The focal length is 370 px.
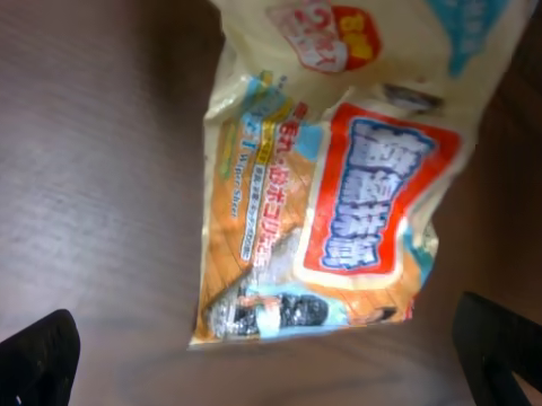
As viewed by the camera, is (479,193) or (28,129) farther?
(479,193)

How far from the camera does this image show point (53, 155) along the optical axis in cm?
15.6

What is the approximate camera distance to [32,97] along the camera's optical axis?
0.15 meters

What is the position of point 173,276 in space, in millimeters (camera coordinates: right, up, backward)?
(-52, -39, -192)

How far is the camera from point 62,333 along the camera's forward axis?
0.08 m

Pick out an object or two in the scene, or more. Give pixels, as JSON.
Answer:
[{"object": "snack bag", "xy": [332, 193]}]

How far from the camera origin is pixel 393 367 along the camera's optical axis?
0.866 feet

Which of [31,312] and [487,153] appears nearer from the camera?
[31,312]

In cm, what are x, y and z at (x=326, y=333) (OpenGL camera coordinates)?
(3.5, -8.3, -23.5)

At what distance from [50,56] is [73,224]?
0.244 feet

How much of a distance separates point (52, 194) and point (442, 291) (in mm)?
240

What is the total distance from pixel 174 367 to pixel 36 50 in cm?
17.7

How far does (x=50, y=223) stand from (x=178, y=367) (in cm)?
11.1

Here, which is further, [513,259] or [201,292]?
[513,259]

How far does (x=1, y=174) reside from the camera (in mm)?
153

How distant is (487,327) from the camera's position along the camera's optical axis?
0.08 metres

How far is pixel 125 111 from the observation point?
158 millimetres

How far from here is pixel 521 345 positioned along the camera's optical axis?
2.74 inches
